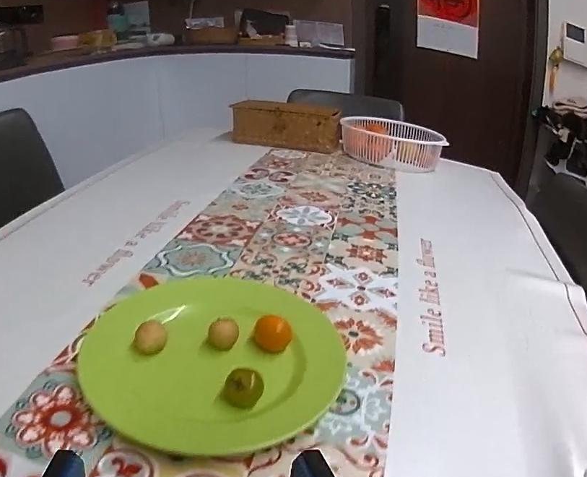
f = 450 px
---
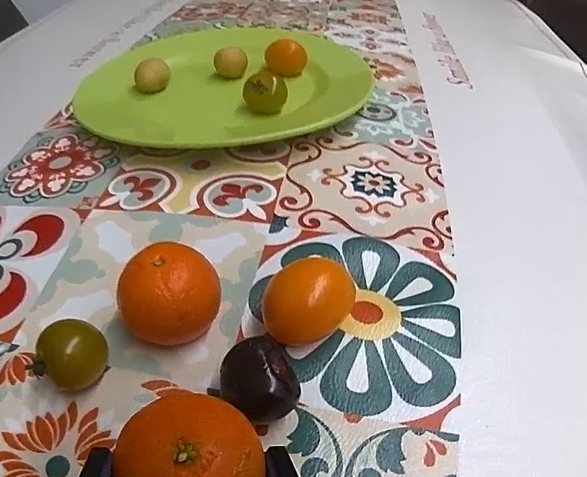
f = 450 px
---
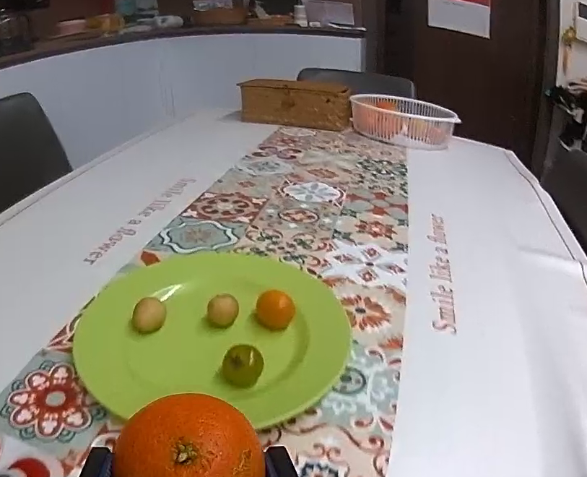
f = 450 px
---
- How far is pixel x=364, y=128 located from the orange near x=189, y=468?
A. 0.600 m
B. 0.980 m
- B
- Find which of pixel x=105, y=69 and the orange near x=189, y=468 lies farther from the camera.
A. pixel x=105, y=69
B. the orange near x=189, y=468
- A
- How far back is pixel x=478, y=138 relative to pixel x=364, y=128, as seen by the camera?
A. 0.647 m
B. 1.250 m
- B
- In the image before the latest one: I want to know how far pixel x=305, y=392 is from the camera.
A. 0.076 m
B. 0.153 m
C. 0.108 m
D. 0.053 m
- B
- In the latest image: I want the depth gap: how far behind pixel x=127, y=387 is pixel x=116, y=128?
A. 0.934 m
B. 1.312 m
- B
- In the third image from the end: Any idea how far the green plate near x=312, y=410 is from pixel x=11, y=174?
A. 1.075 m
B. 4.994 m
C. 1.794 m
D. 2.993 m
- A
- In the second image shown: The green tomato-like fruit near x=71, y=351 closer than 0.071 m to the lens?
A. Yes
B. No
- B
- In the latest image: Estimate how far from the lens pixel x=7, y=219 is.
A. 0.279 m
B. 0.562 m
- B
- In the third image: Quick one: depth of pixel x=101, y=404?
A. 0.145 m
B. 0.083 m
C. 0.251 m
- C
